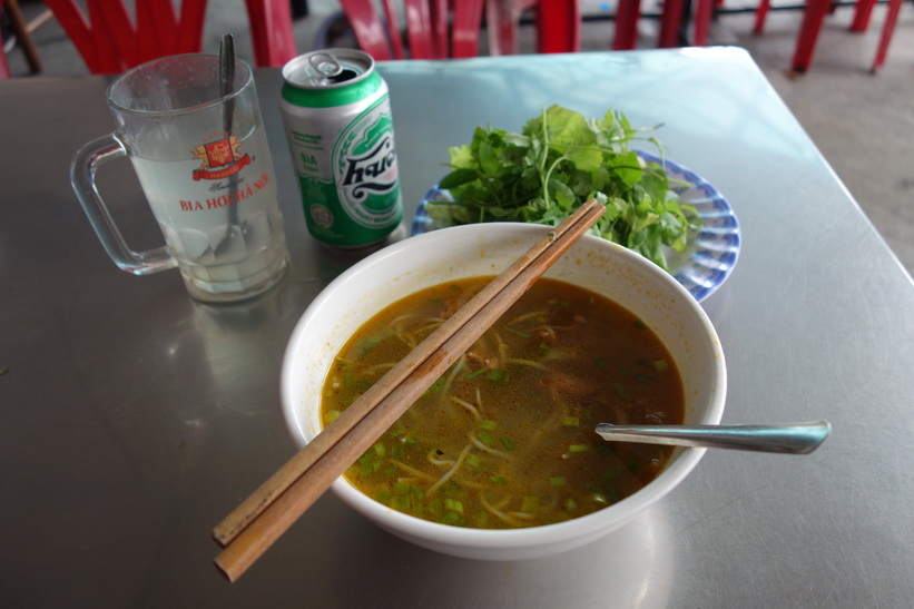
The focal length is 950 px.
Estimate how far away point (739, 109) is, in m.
0.741
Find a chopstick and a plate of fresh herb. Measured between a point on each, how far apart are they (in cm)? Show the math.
Chopstick: at (383, 406), depth ≈ 38.6 cm
Plate of fresh herb: at (588, 173), depth ≈ 56.5 cm
Offset in the image plane ≈ 16.2 cm
Depth offset = 56.5 − 38.6 = 17.9 cm
Total distance = √(offset in the image plane² + depth offset²) = √(16.2² + 17.9²) = 24.1 cm
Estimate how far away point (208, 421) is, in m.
0.502
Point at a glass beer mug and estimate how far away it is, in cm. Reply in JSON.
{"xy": [193, 177], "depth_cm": 49.8}
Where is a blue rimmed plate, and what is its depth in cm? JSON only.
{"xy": [701, 246], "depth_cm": 56.2}
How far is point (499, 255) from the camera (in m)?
0.490
